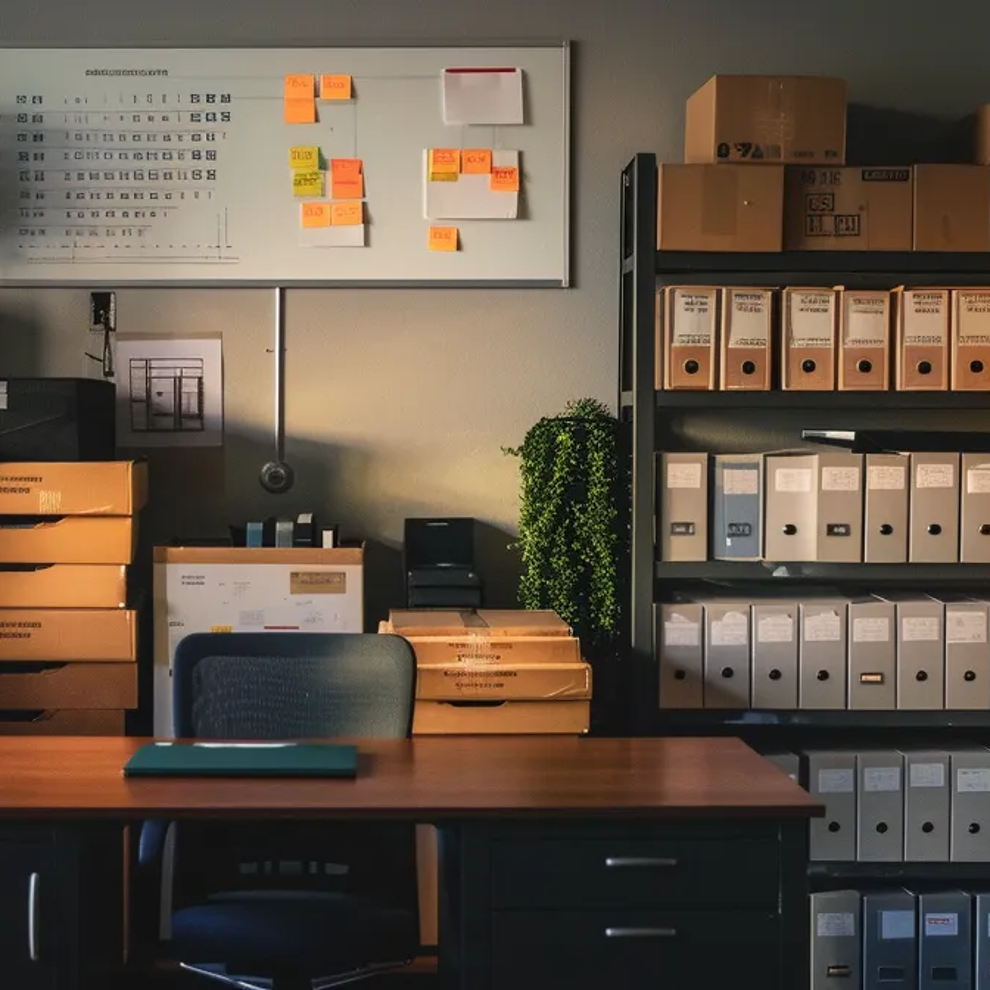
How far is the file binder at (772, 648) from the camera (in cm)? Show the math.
Endpoints: (774, 599), (774, 709)
True size: about 26.4 cm
Size in pixels = 709 - 599 = 110 px
Focal length: about 1590 px
Depth = focal length * true size / size in pixels = 1590 * 26.4 / 110 = 381.6 cm
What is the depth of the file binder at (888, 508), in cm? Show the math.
Endpoints: (886, 453), (884, 563)
True size: about 26.1 cm
Size in pixels = sqrt((886 - 884)^2 + (563 - 453)^2) = 110 px
Depth = focal length * true size / size in pixels = 1590 * 26.1 / 110 = 377.3 cm
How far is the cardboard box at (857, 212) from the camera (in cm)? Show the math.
Endpoints: (784, 208), (914, 208)
True size: about 31.1 cm
Size in pixels = 914 - 784 = 130 px
Depth = focal length * true size / size in pixels = 1590 * 31.1 / 130 = 380.4 cm
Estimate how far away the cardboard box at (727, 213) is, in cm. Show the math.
Endpoints: (656, 208), (784, 208)
True size: about 30.2 cm
Size in pixels = 784 - 656 = 128 px
Depth = focal length * true size / size in pixels = 1590 * 30.2 / 128 = 375.1 cm
